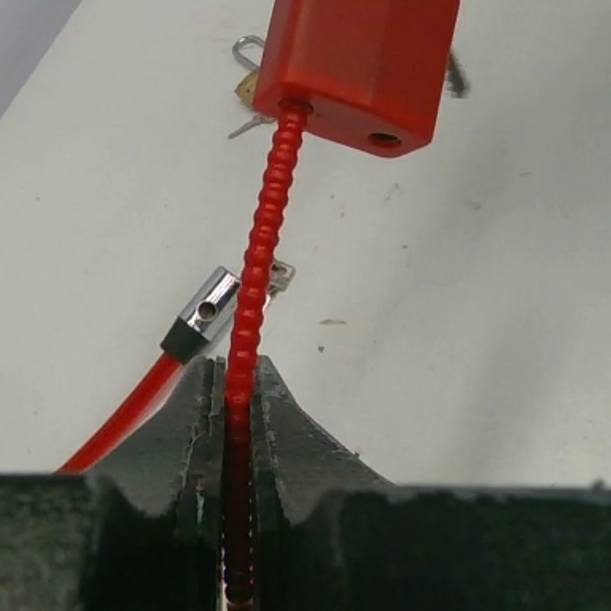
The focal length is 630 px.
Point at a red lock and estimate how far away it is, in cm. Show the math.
Pixel: (358, 42)
Edge pixels: (271, 23), (447, 63)
Apparent span = √((447 − 271)² + (63 − 23)²) = 180 px
True span ≈ 3.4 cm
Depth = focal length × true span / apparent span = 630 × 3.4 / 180 = 11.9 cm
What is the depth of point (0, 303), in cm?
50.3
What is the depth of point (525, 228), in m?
0.313
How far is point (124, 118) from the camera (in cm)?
53.6
